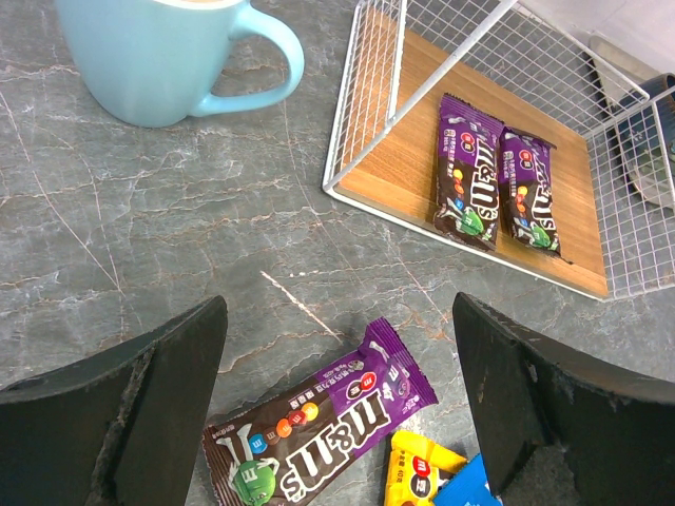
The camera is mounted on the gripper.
If this photo were mirrored horizontally, on which side of the light blue mug would the gripper appear, left or right? -> left
Would taping a card over the right half of the image leave the light blue mug mostly uncovered? -> yes
